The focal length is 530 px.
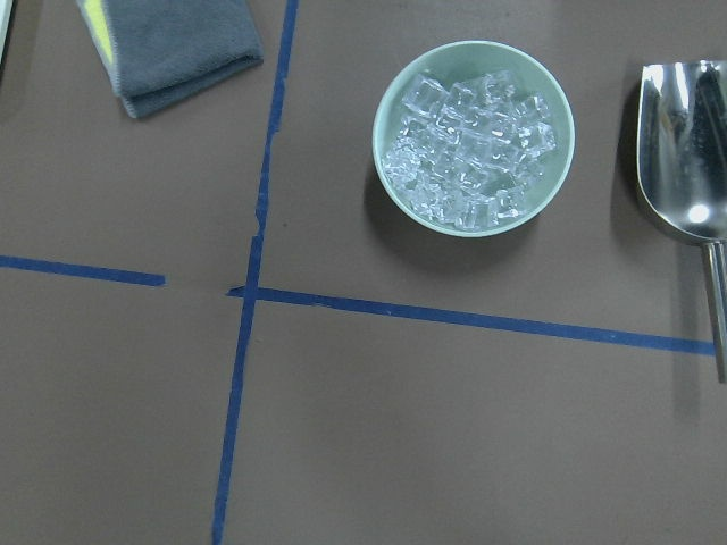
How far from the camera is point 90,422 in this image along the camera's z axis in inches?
16.90

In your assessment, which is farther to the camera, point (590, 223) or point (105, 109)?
point (105, 109)

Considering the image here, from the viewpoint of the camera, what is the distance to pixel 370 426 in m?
0.411

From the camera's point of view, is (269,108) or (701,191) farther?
(269,108)

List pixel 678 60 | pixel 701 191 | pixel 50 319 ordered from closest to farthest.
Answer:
pixel 701 191 → pixel 678 60 → pixel 50 319

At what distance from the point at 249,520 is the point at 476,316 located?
0.241m

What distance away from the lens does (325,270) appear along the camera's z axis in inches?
16.52

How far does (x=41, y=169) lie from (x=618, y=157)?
47.0cm

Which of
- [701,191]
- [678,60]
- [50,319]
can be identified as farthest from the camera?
[50,319]

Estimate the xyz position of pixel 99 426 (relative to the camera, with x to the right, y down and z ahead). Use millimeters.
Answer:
(-217, 127, 429)

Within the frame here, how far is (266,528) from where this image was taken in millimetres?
414

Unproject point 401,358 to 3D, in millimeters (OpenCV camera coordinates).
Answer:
(29, 69, 412)

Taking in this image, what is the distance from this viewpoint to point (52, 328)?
43.5cm

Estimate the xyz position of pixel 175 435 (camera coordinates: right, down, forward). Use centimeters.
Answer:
(-15.3, 13.3, 42.3)

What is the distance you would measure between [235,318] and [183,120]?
0.555ft

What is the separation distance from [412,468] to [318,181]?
0.238 meters

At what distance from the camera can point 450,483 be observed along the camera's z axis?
404 mm

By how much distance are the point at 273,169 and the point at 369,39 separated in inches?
5.17

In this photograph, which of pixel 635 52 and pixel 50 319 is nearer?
pixel 635 52

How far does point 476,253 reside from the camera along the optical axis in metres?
0.411

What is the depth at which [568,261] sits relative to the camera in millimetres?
405

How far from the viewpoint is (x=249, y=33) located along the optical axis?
0.419 metres

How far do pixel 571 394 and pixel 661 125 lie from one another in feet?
0.682
